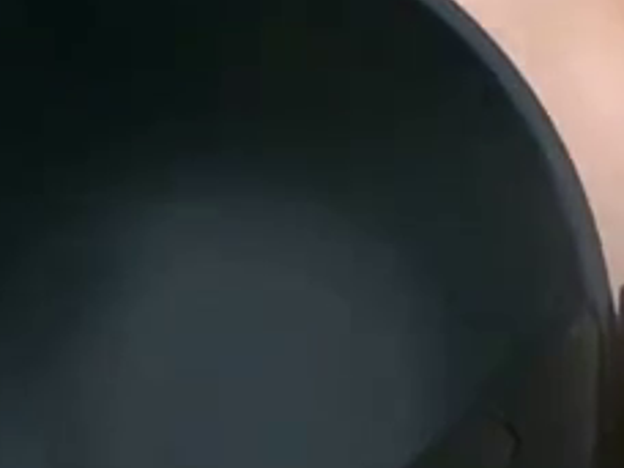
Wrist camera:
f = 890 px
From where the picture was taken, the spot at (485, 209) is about 13.8 centimetres away.
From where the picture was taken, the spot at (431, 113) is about 14.0 centimetres away.
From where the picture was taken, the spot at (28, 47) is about 16.1 centimetres away.
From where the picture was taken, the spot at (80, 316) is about 17.2 centimetres away.
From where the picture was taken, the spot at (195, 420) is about 16.2 centimetres away.
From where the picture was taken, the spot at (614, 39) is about 24.5 centimetres away.
